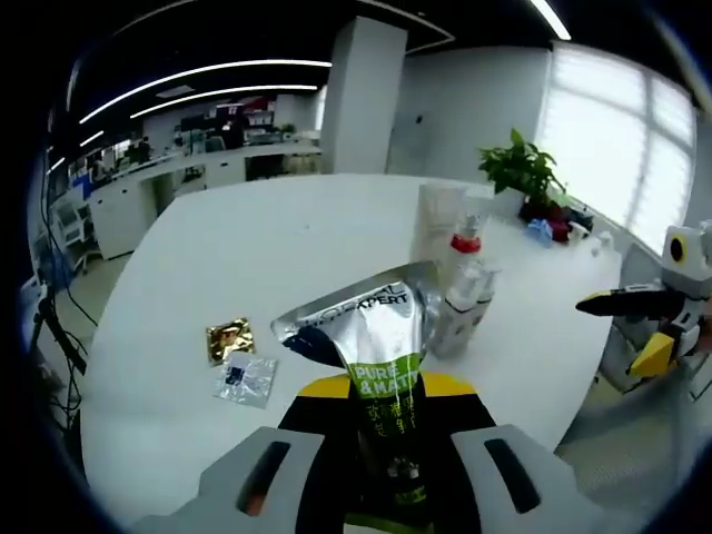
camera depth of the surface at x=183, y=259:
353mm
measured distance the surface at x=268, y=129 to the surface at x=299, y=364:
5614mm
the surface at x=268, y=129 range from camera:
4092mm
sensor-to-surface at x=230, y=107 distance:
2971mm
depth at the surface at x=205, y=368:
200mm
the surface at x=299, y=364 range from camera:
238mm
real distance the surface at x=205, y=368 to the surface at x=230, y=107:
5070mm
